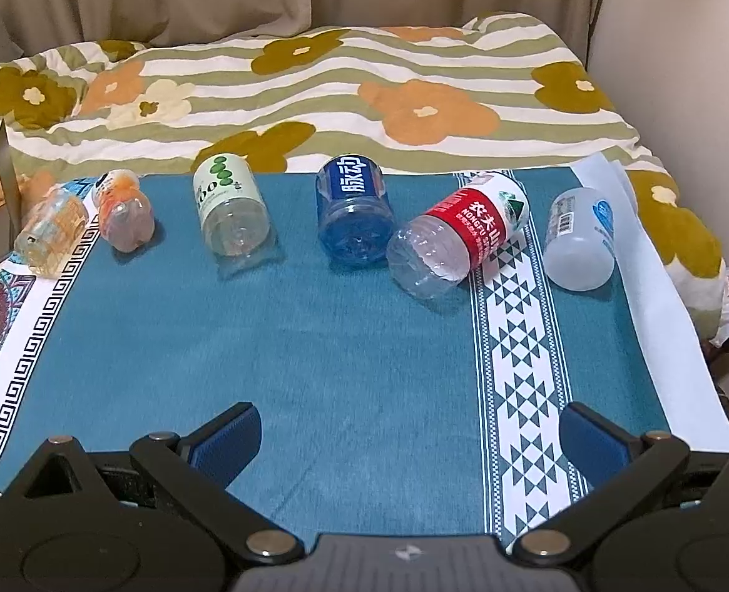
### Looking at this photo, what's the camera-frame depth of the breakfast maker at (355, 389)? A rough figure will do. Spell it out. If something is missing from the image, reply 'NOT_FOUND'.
NOT_FOUND

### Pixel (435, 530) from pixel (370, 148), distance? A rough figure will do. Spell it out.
Sixty-five centimetres

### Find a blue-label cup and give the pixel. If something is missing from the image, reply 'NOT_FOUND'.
(351, 212)

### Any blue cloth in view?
Yes

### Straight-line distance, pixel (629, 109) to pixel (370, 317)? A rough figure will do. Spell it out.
One hundred twelve centimetres

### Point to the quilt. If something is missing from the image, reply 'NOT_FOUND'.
(336, 80)

